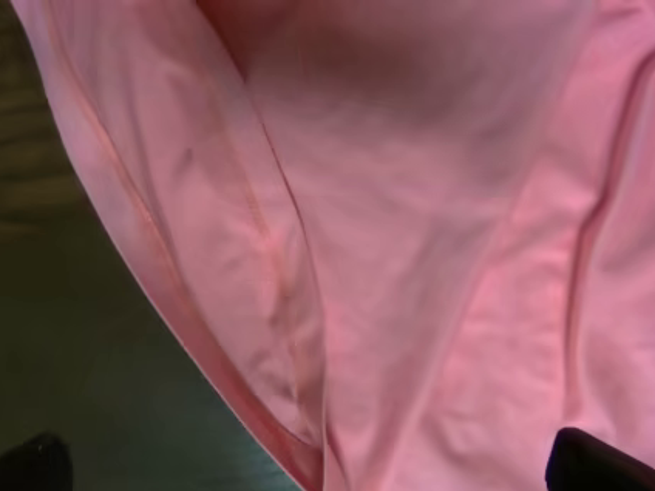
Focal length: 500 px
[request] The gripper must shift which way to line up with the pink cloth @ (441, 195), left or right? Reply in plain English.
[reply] Hmm, right.
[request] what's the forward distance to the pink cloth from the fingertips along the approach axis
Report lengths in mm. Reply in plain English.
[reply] The pink cloth: 134 mm.
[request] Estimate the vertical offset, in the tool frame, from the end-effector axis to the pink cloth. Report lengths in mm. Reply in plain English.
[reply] 11 mm up in the wrist view.
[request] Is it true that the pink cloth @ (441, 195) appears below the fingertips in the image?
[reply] No.
